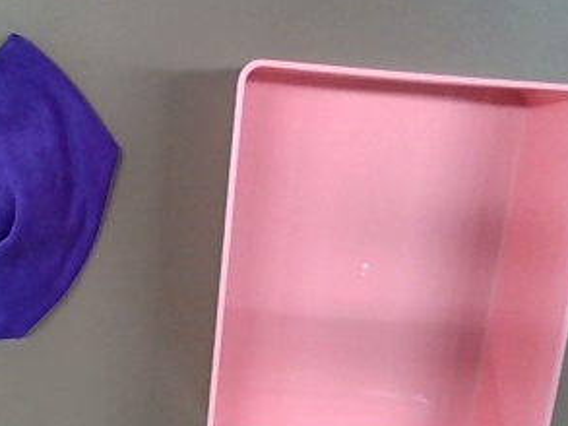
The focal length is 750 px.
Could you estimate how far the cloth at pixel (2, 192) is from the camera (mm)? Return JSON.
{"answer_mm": 539}
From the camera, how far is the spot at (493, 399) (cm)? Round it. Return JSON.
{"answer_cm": 63}
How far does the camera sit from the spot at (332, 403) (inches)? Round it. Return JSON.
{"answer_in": 25}
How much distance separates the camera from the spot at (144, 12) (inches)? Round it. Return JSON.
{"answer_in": 21}
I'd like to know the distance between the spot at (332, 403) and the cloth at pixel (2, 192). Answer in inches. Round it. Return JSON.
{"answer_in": 13}
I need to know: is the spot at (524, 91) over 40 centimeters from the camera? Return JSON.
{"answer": true}
